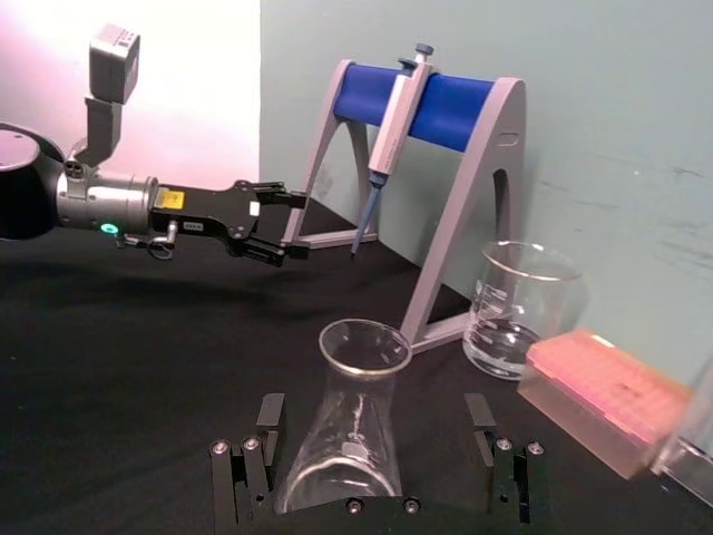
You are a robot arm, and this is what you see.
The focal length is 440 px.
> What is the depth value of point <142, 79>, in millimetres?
986
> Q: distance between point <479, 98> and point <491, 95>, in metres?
0.02
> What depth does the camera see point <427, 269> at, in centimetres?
44
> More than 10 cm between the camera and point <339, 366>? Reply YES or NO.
YES
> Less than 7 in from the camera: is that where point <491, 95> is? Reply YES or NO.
NO
